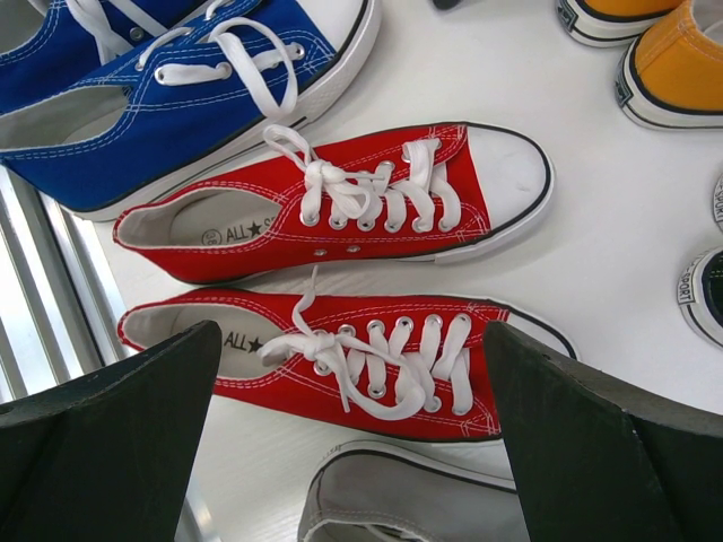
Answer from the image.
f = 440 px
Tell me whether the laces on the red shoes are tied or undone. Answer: Tied in bows
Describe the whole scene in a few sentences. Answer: A pair of red canvas sneakers with white laces and white toe caps lies on a white surface, between the two dark jaws of a gripper. Blue sneakers sit at the upper left, a grey shoe is at the bottom, and parts of orange-yellow and black shoes show along the right side. Shiny metal strips run along the left edge.
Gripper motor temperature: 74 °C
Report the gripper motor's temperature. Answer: The gripper motor is at 74 °C.
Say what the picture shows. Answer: The picture shows several canvas sneakers in different colours laid out on a white surface, seen from above with a gripper's dark jaws in the foreground.
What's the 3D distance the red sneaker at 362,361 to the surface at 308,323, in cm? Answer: 3.5
